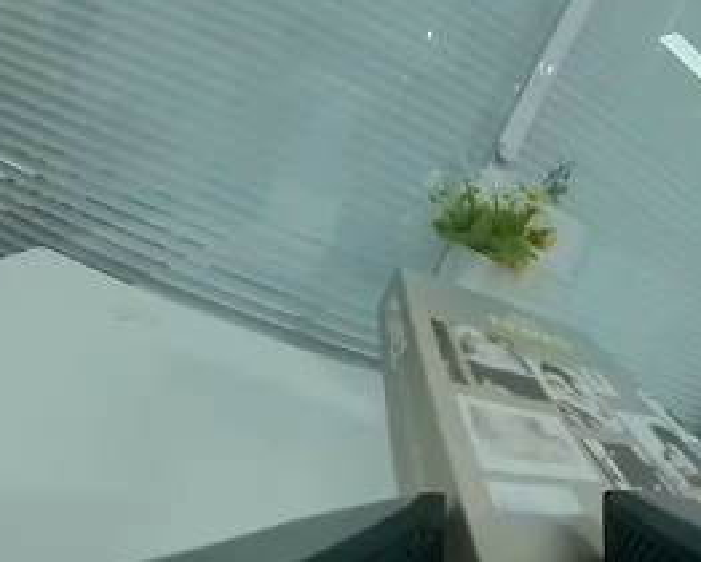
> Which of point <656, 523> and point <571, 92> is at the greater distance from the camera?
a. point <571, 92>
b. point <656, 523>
a.
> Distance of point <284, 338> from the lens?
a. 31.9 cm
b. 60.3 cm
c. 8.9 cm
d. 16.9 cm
b.
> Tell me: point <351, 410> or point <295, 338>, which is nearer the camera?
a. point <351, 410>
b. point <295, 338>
a.
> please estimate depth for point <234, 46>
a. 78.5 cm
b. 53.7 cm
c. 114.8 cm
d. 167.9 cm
b.
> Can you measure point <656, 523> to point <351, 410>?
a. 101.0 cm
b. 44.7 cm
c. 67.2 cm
b.
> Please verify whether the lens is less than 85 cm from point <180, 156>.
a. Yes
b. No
a.
